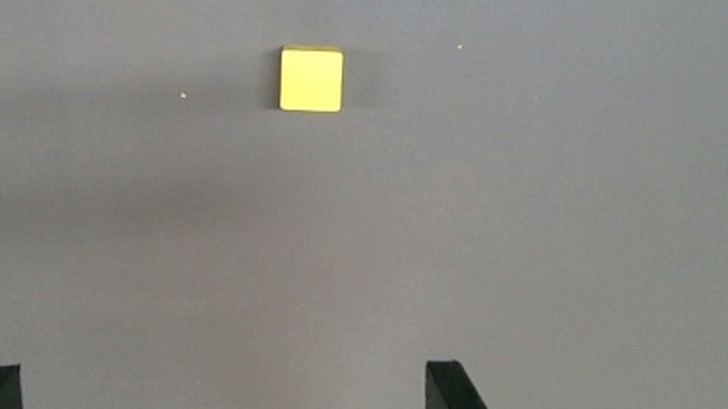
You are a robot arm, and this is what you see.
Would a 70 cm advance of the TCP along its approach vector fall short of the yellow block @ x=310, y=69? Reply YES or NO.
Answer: NO
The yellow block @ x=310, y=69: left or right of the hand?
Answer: Right, no doubt.
